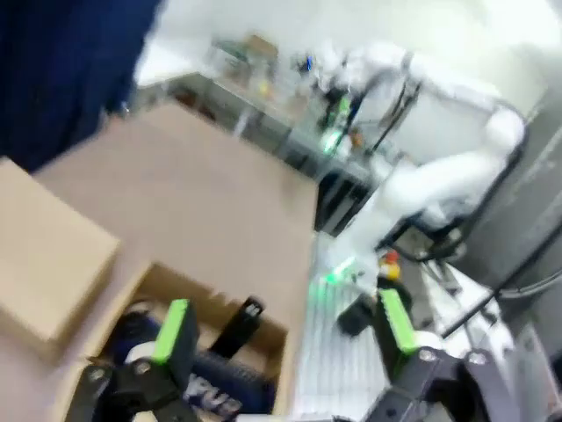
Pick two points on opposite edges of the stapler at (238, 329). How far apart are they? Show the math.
Actual size ≈ 3.7 cm
Endpoints: (228, 321), (251, 338)
Size in pixels = √((251 − 228)² + (338 − 321)²) = 29 px
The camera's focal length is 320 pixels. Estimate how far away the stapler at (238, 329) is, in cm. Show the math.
Depth = focal length × actual size / size in pixels = 320 × 3.7 / 29 = 40.8 cm
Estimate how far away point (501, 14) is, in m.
2.051
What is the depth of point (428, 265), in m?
1.131
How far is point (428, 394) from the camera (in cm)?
8.8
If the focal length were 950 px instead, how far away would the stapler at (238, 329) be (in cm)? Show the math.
Depth = focal length × actual size / size in pixels = 950 × 3.7 / 29 = 121.2 cm
